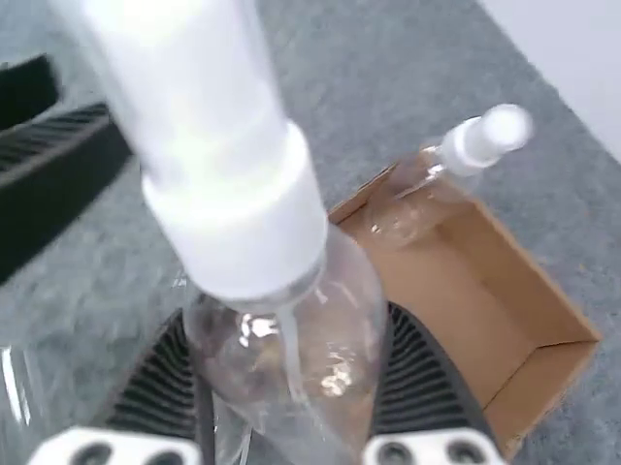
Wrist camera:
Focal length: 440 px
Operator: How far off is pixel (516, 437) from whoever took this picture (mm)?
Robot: 245 mm
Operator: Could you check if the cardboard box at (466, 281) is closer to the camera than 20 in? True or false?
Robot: true
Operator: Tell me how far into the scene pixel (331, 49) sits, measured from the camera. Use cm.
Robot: 36.9 cm
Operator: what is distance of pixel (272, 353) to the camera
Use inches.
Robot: 3.6 in
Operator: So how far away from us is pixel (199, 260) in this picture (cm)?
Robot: 7.1 cm
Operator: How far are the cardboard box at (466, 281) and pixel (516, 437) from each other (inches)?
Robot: 4.2 in
